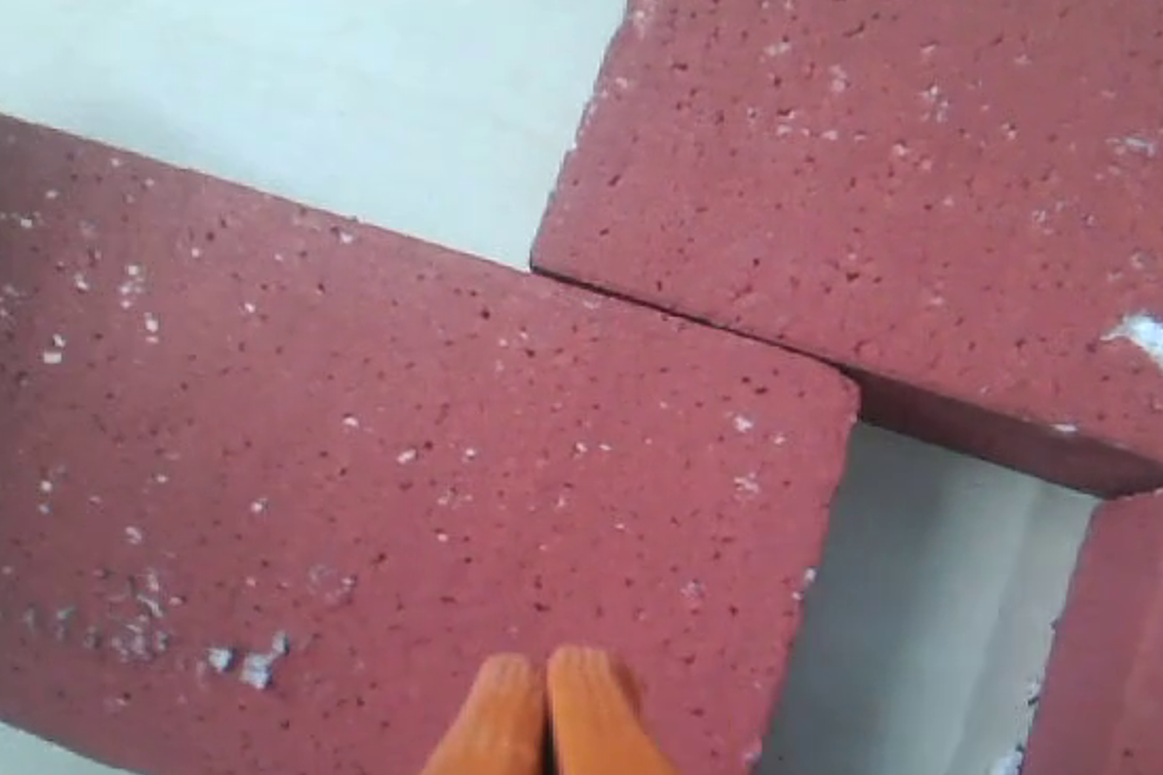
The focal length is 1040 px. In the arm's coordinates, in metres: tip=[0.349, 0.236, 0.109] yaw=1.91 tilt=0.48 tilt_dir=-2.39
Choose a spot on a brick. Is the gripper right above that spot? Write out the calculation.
Brick: pixel (931, 191)
Spot straight below the gripper: (626, 658)
Error right in the picture ≈ 0.056 m
Error up in the picture ≈ 0.089 m
Picture right, in the arm's axes = (cos(yaw), sin(yaw)) = (cos(1.91), sin(1.91)) = (-0.333, 0.943)
Picture up, in the arm's axes = (-sin(yaw), cos(yaw)) = (-0.943, -0.333)
Move = error right × picture right + error up × picture up = 0.056 × (-0.333, 0.943) + 0.089 × (-0.943, -0.333) = (-0.103, 0.023) m
Goal = tip + move = (0.349, 0.236) + (-0.103, 0.023) = (0.246, 0.259) m
Length of the move = √((-0.103)² + 0.023²) = 0.106 m
Lined up (within 0.02 m)? 0.106 ≥ 0.02, so no
